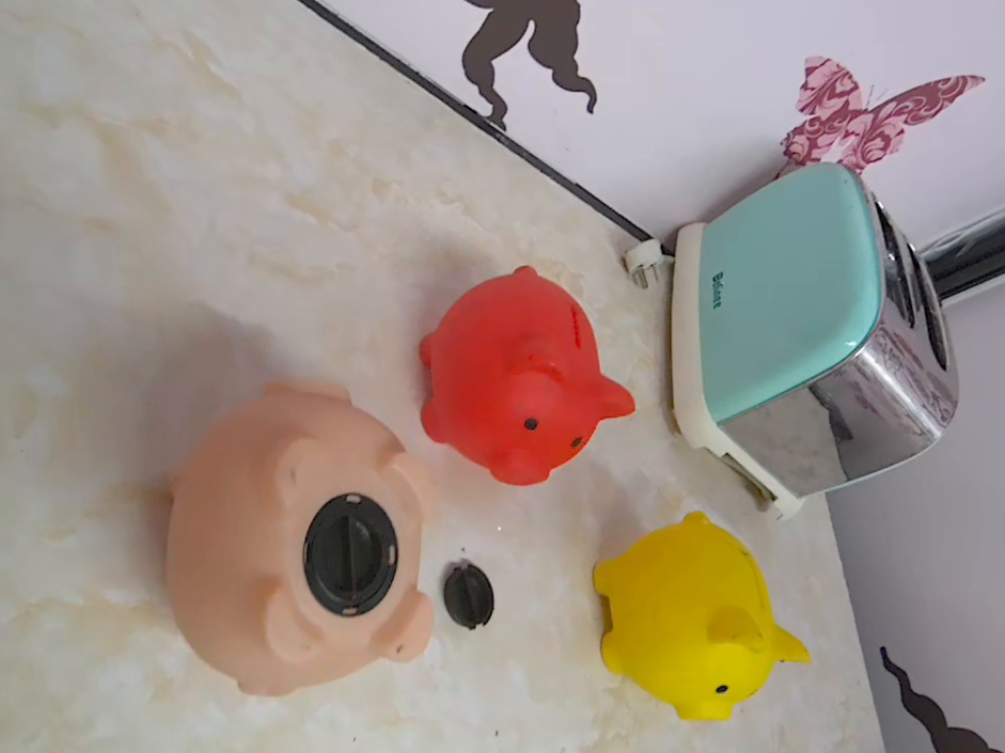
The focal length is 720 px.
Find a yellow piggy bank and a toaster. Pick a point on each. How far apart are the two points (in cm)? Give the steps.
Yellow piggy bank: pixel (691, 637), depth ≈ 43.9 cm
Toaster: pixel (813, 343), depth ≈ 57.2 cm
Difference in the image plane ≈ 22.7 cm
Depth difference = 57.2 - 43.9 = 13.3 cm
Distance = sqrt(difference in the image plane^2 + depth difference^2) = sqrt(22.7^2 + 13.3^2) = 26.3 cm
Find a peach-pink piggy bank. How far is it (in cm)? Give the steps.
Pixel: (300, 516)
Opposite edges: (169, 537), (420, 537)
Size in pixels = 420 - 169 = 251 px
True size ≈ 9.6 cm
Depth = focal length * true size / size in pixels = 720 * 9.6 / 251 = 27.5 cm
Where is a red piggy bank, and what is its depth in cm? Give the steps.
Pixel: (520, 401)
Opposite edges: (453, 304), (571, 457)
Size in pixels = sqrt((571 - 453)^2 + (457 - 304)^2) = 193 px
True size ≈ 11.0 cm
Depth = focal length * true size / size in pixels = 720 * 11.0 / 193 = 41.0 cm
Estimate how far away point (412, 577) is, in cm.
29.7
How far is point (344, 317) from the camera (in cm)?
44.0
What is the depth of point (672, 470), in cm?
63.3
